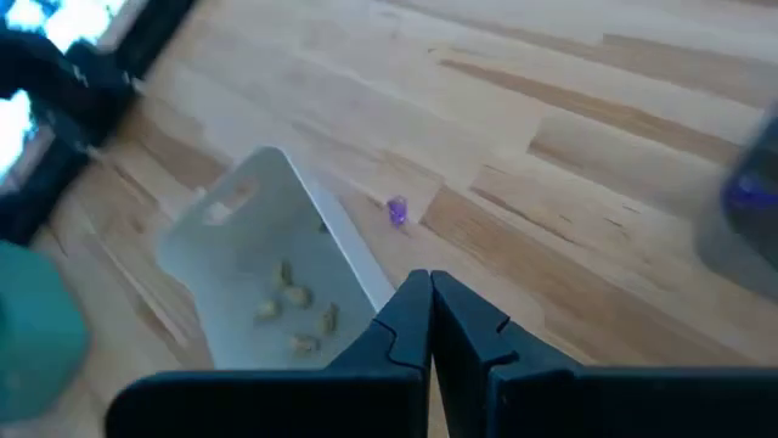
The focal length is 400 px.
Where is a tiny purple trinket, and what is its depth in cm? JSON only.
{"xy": [398, 202], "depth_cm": 33.4}
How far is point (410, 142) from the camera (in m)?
0.346
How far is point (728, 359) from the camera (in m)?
0.224
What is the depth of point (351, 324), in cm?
31.7
